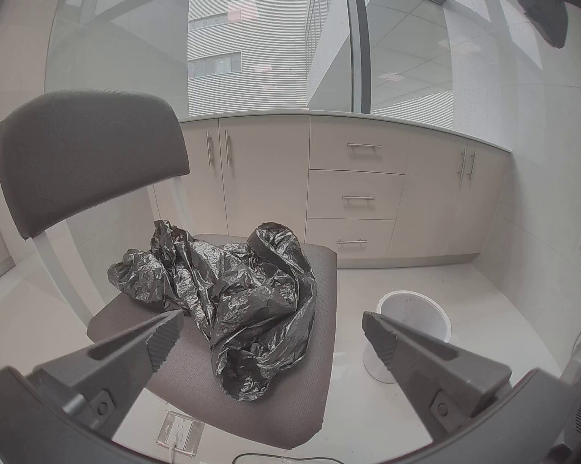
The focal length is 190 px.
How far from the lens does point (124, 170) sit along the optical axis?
0.839ft

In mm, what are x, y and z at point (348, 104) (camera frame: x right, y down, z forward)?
(405, -831, 1101)

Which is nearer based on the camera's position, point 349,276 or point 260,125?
point 260,125

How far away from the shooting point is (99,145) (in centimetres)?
19.8

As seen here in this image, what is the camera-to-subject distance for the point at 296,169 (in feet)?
2.566

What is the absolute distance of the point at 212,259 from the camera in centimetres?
24.7

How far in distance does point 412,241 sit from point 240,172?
940 mm

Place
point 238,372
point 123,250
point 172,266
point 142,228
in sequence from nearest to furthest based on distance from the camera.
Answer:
point 238,372 → point 172,266 → point 123,250 → point 142,228

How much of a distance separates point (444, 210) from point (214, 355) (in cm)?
116.7

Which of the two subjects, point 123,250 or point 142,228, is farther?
point 142,228

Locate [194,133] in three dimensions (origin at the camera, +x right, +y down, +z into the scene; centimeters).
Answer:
(-39.9, -42.0, 68.7)

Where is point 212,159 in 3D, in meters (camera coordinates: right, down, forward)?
(-0.331, -0.311, 0.745)

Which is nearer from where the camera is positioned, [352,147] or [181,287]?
[181,287]

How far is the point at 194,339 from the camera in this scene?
0.682 ft

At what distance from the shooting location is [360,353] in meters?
0.631

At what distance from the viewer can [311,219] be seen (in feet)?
2.909

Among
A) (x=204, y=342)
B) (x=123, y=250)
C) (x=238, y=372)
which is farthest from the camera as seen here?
(x=123, y=250)

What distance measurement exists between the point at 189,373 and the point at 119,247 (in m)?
0.780

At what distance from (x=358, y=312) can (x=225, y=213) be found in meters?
0.761

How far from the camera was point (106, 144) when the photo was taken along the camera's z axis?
0.211 meters

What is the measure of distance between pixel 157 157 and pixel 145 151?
32 mm

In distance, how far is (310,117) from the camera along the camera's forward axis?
68.7cm

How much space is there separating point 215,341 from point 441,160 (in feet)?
3.573
